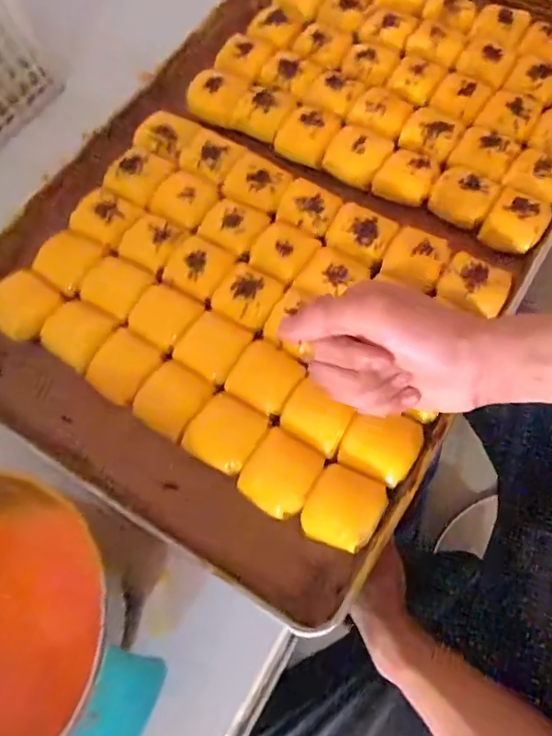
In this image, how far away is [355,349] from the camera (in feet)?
0.956

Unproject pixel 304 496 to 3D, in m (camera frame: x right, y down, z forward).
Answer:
(0.021, 0.087, 0.372)

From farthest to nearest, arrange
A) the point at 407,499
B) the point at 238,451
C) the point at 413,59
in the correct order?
the point at 413,59 > the point at 238,451 > the point at 407,499

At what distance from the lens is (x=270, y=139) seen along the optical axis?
1.643ft

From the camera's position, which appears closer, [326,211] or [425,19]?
[326,211]

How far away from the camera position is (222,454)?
392 mm

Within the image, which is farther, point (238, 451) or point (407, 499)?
point (238, 451)

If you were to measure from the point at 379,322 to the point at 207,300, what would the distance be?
0.649 ft

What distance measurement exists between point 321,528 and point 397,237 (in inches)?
9.12

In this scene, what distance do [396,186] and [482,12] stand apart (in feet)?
0.693

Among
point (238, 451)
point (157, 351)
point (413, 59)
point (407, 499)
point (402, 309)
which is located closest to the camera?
point (402, 309)

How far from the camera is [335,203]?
0.447 m

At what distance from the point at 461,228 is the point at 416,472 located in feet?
0.679

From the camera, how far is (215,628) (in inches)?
18.48

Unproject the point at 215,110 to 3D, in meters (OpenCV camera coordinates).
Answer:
(-0.052, -0.235, 0.507)

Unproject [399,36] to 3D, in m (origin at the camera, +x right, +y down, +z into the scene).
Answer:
(0.119, -0.317, 0.500)

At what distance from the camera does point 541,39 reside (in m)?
0.471

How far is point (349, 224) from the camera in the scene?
16.84 inches

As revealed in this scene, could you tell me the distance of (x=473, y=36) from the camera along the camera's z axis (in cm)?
48.1

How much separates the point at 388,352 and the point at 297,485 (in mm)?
137

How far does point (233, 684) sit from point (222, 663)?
0.058ft

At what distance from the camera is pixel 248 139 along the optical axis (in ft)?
1.637
